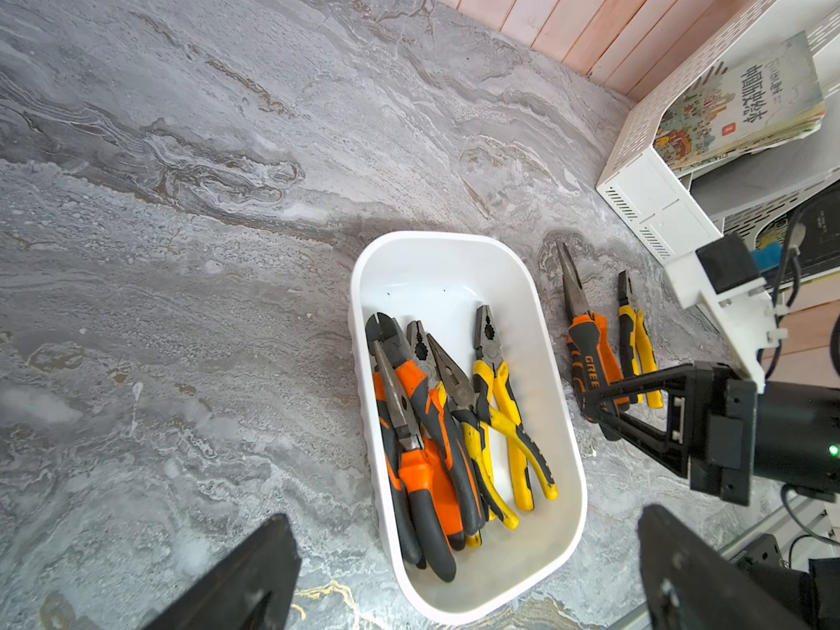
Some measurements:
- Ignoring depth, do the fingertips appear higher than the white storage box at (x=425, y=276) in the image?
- No.
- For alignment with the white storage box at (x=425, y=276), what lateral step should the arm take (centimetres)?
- 3.8 cm left.
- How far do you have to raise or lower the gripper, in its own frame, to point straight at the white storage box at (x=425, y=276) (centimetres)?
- 2.3 cm down.
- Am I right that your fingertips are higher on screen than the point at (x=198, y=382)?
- No.
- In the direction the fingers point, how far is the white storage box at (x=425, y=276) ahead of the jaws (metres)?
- Approx. 0.241 m.
